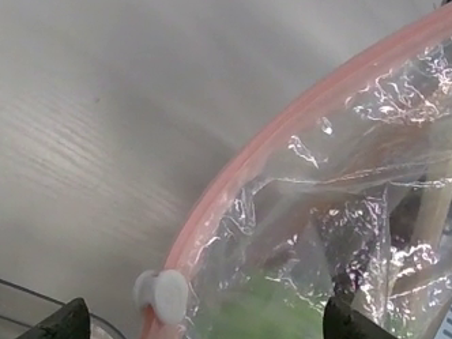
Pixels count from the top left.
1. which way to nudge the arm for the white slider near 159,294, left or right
left
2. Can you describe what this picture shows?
A clear plastic bag with a pink sealing strip and a white slider lies on a grey, faintly grained surface, with dark gripper tips at the bottom edge.
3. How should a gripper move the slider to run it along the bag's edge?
Grip it by its sides and slide it along the strip.
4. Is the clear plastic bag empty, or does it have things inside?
The clear plastic bag has things inside it.
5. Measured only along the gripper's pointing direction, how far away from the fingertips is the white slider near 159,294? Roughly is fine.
~1 centimeter
